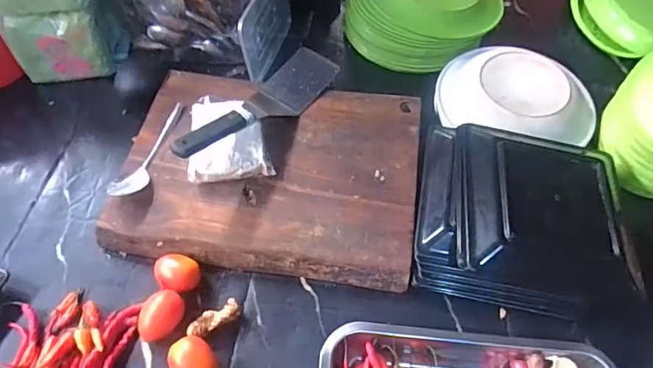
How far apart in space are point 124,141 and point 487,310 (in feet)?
1.750

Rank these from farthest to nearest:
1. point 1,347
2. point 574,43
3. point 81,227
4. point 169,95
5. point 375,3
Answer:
point 574,43, point 375,3, point 169,95, point 81,227, point 1,347

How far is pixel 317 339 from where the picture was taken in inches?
20.55

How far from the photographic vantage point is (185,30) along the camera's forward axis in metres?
0.715

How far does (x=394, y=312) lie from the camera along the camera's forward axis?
543 mm

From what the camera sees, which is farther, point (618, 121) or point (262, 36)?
point (262, 36)

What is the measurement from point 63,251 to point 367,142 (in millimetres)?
403

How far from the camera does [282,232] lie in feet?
1.828

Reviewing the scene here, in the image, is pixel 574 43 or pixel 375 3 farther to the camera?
pixel 574 43

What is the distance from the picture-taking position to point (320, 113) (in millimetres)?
663

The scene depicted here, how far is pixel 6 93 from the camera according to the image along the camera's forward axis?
0.717 m

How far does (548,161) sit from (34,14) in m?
0.685

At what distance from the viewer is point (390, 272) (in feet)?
1.777

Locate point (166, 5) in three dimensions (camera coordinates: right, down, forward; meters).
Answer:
(-0.227, -0.253, 0.674)

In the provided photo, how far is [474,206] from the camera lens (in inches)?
20.47

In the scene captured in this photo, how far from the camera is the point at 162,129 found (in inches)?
25.31

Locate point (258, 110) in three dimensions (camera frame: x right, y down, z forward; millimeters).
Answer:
(-91, -99, 634)

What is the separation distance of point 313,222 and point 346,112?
185 millimetres

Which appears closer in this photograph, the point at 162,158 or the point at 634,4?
the point at 162,158

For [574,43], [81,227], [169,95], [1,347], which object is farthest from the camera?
[574,43]

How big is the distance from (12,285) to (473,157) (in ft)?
1.792

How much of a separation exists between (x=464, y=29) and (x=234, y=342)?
0.574 meters

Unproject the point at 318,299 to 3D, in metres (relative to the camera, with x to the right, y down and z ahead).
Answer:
(-0.009, 0.133, 0.546)
